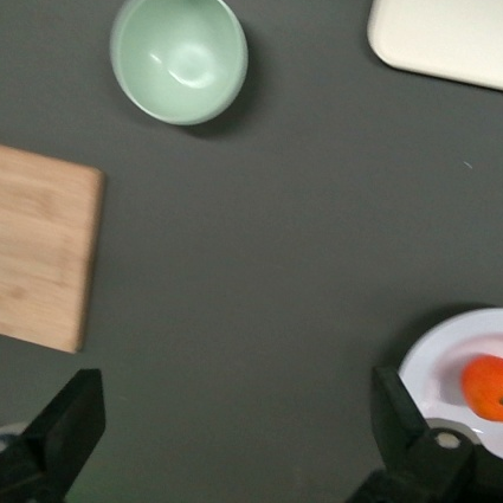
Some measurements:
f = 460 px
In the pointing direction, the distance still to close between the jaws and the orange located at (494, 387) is 31 cm.
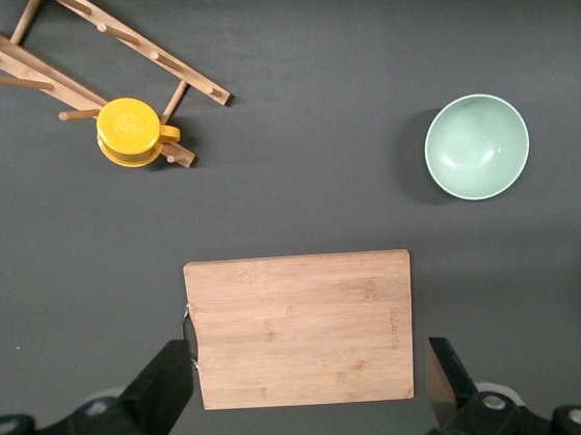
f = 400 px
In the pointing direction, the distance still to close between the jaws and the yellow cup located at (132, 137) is 31 cm.
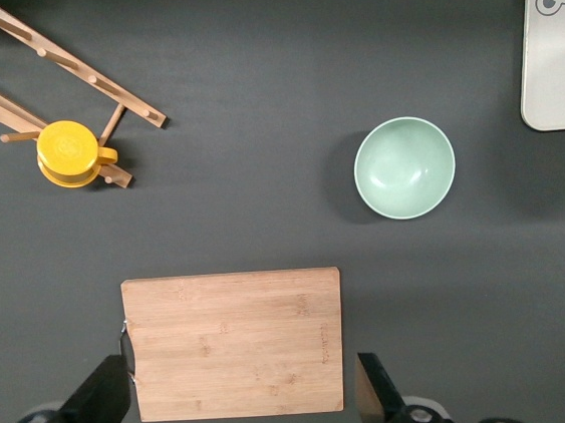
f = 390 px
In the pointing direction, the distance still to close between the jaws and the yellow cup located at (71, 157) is 31 cm.
